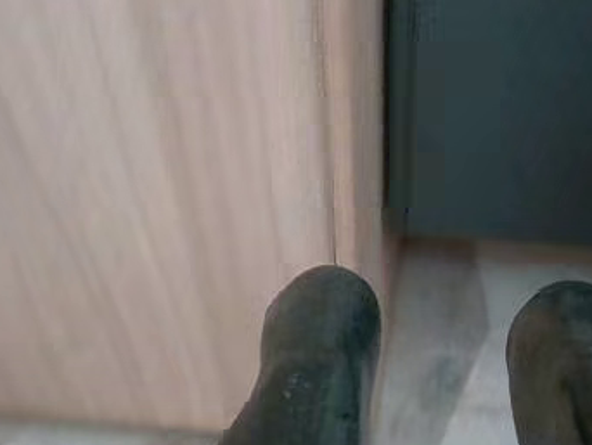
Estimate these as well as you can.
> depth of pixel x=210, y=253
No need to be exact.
It's about 543 mm away.
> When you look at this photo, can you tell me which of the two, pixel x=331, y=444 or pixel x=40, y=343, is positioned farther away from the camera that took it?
The more distant is pixel x=40, y=343.
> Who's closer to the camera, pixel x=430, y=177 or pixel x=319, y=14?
I'd say pixel x=319, y=14.
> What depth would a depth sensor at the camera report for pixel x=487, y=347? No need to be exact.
It's 871 mm away.
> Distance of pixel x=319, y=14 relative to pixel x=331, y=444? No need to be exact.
approx 379 mm
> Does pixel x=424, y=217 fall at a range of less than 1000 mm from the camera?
yes
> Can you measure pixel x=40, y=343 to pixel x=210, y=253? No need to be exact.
About 220 mm, straight-line.
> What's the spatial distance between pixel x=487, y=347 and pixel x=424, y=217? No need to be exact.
About 274 mm apart.
